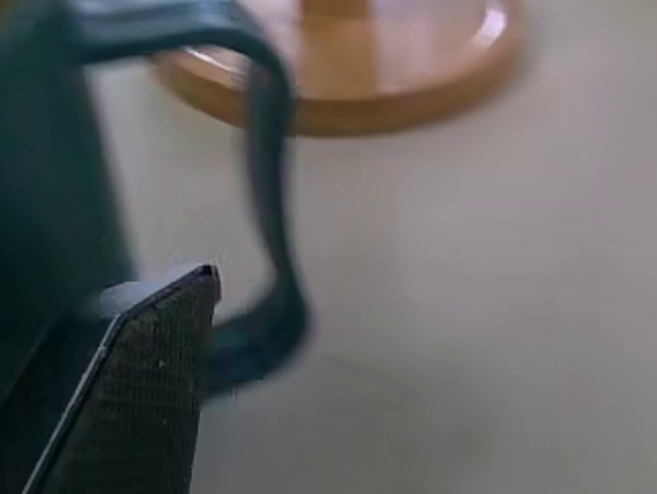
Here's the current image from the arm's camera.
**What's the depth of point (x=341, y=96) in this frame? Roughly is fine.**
Somewhere near 234 millimetres.

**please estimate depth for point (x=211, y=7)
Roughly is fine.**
Point (x=211, y=7) sits about 113 millimetres away.

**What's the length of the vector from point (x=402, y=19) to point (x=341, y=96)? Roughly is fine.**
I get 54 millimetres.

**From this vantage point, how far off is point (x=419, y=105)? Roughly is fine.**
I'd say 238 millimetres.

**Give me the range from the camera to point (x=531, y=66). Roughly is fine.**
Somewhere near 269 millimetres.

